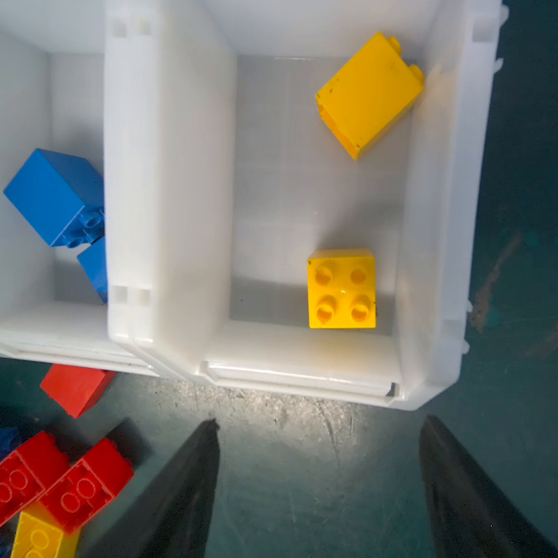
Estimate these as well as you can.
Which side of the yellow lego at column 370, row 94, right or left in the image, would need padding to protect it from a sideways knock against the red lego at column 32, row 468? Left.
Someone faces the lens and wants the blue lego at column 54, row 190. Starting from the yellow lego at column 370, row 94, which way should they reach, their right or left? Right.
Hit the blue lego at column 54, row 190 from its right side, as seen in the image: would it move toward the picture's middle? No.
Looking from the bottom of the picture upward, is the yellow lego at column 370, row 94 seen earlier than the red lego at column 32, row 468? No.
